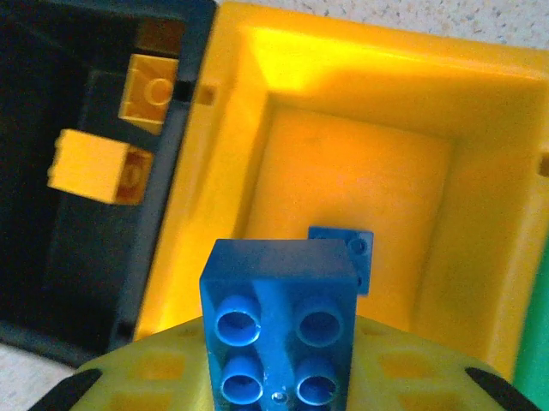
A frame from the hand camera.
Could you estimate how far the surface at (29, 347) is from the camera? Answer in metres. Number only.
0.171
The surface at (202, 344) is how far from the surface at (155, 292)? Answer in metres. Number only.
0.051
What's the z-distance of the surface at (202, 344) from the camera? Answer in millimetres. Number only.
73
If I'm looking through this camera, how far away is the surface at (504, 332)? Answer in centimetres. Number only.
10.0
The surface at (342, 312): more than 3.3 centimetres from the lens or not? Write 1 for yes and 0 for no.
1
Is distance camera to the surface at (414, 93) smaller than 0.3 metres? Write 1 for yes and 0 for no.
1
